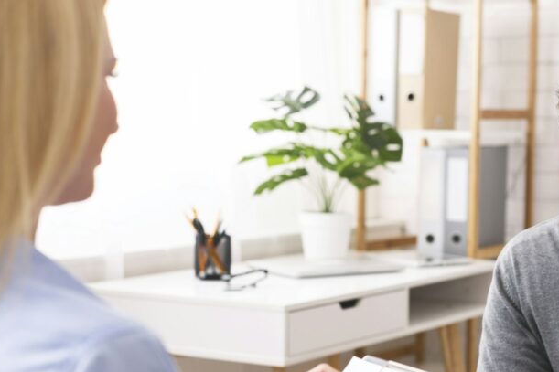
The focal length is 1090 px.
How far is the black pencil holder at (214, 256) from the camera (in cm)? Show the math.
Edge pixels: (221, 232), (221, 280)
True size ≈ 11.6 cm
Size in pixels = 280 − 232 = 48 px
Distance = focal length × true size / size in pixels = 1090 × 11.6 / 48 = 263.4 cm
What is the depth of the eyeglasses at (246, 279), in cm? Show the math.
Edge pixels: (224, 284), (269, 274)
True size ≈ 11.1 cm
Size in pixels = √((269 − 224)² + (284 − 274)²) = 46 px
Distance = focal length × true size / size in pixels = 1090 × 11.1 / 46 = 263.0 cm
